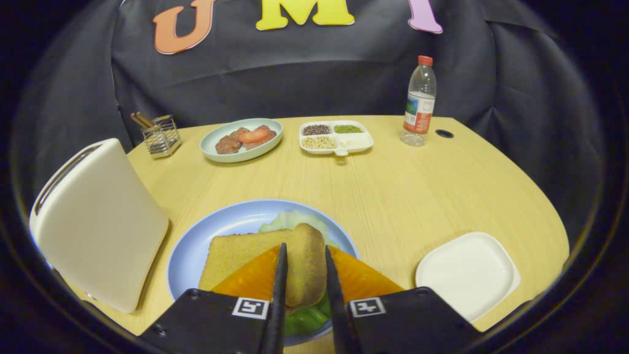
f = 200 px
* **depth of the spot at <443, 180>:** 31 cm
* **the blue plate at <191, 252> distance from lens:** 18 cm
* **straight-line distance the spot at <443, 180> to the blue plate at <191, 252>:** 41 cm
